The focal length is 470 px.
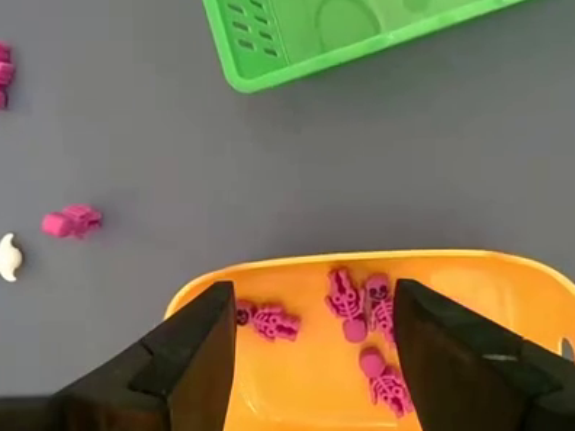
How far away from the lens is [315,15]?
21.3 centimetres

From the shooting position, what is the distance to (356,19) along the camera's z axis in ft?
0.688

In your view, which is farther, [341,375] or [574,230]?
[341,375]

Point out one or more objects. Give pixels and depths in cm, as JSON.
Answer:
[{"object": "yellow tray", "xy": [504, 305], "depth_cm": 20.9}]

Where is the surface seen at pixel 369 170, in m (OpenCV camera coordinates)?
(0.037, -0.020, 0.218)

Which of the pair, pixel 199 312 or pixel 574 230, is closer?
pixel 199 312

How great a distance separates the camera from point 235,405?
23.3cm

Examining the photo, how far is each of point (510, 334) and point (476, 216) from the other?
0.142 m

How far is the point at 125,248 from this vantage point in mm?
247

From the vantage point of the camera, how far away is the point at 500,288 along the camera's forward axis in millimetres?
208

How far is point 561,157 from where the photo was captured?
20.2 cm

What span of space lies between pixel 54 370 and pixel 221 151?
16.4 centimetres

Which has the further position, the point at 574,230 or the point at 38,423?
the point at 574,230

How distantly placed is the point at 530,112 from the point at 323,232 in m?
0.102

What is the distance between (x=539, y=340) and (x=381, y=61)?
0.442 feet

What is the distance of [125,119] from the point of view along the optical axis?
23.9cm

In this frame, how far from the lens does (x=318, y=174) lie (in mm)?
223

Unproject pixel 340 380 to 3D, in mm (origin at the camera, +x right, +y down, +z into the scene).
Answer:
(26, 81, 229)
